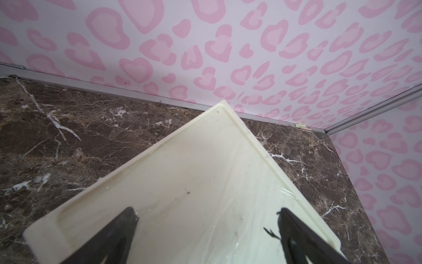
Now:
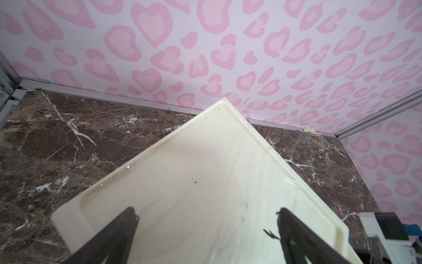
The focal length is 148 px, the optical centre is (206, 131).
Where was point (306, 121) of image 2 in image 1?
[298, 116]
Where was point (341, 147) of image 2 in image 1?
[330, 143]
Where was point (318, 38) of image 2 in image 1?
[316, 33]
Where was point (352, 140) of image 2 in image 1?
[340, 135]
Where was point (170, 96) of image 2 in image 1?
[161, 88]
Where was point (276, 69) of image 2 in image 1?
[272, 64]
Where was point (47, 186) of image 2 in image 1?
[26, 184]
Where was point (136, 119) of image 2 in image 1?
[125, 111]
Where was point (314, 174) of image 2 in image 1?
[303, 169]
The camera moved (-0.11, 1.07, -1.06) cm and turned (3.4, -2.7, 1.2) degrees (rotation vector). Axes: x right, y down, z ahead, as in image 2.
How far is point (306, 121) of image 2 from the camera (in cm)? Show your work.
In image 1: (298, 116)
Lens distortion: small
Corrected for the turn = (298, 116) rotated by (-3.4, 2.7, -1.2) degrees = (307, 122)
Disparity in x = 307 − 306 = 1 px, too small to triangulate
Estimated depth ≈ 62.1 cm
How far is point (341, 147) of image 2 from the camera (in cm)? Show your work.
In image 1: (330, 143)
Lens distortion: small
Corrected for the turn = (330, 143) rotated by (-3.4, 2.7, -1.2) degrees = (344, 150)
Disparity in x = 344 − 341 = 3 px, too small to triangulate
Estimated depth ≈ 66.9 cm
